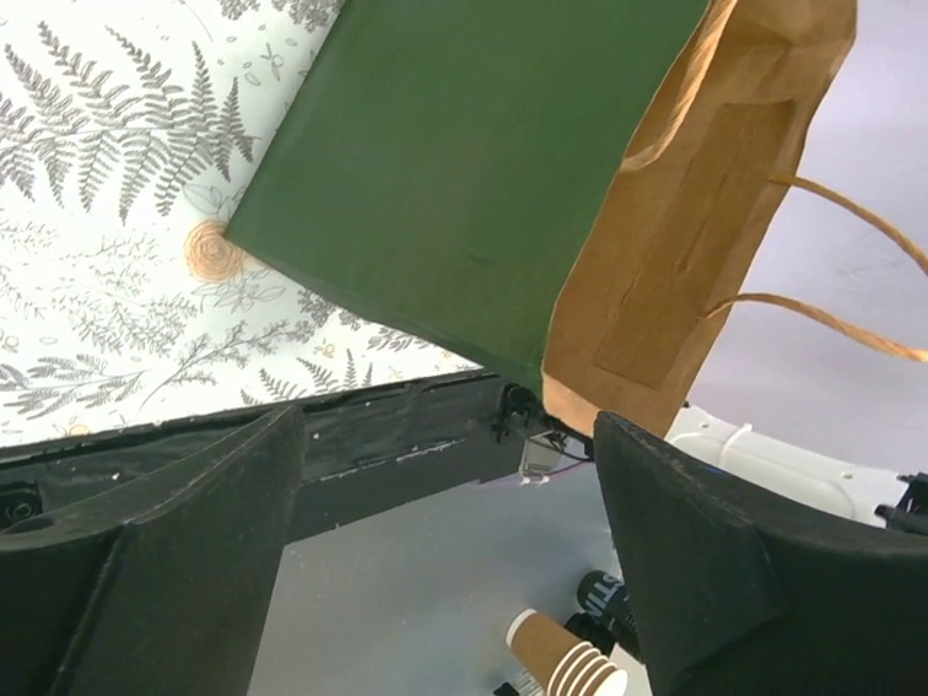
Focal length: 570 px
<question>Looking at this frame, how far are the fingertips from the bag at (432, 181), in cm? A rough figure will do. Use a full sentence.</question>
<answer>Measured at the fingertips, my distance to the bag at (432, 181) is 12 centimetres.</answer>
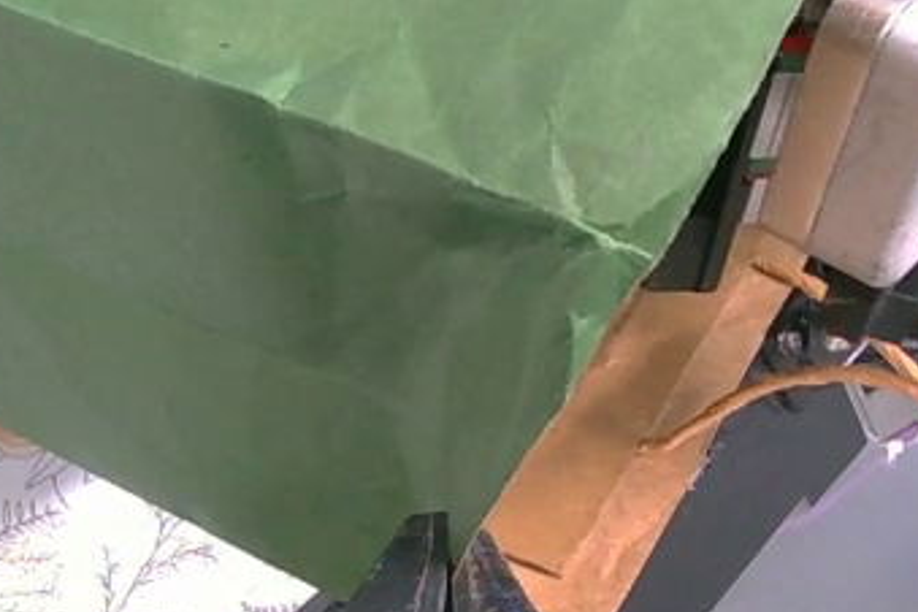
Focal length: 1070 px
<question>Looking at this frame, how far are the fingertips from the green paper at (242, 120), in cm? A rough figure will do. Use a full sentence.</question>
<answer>Measured at the fingertips, my distance to the green paper at (242, 120) is 6 centimetres.</answer>
